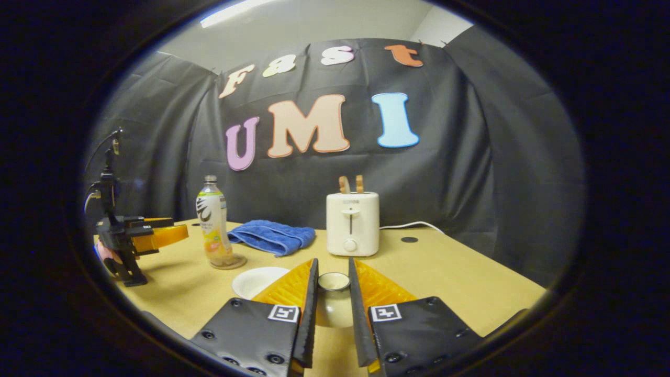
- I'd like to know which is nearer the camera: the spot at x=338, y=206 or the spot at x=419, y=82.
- The spot at x=338, y=206
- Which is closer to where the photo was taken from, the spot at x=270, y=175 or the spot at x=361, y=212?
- The spot at x=361, y=212
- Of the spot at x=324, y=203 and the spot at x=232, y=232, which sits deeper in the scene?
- The spot at x=324, y=203
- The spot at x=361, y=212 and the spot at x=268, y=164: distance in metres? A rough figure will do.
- ~0.55 m
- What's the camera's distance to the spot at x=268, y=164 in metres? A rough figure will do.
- ~0.72 m
